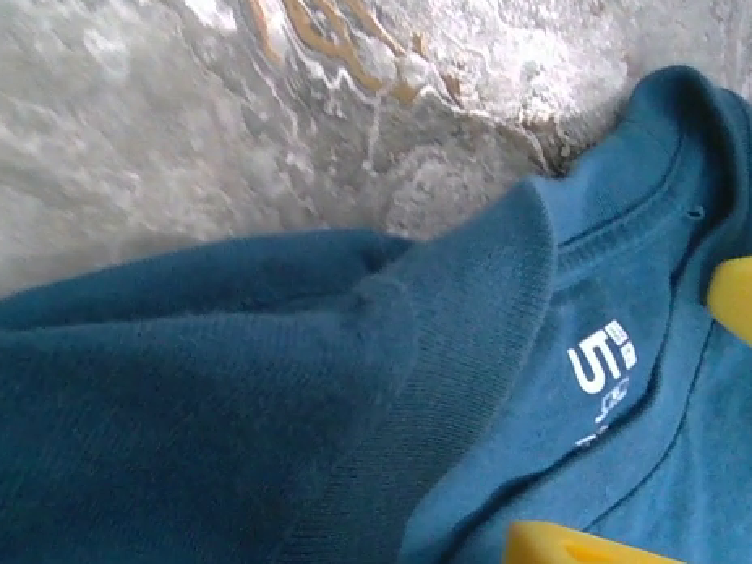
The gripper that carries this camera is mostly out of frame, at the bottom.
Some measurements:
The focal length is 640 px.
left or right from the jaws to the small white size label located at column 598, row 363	Right.
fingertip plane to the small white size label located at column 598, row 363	5 centimeters.
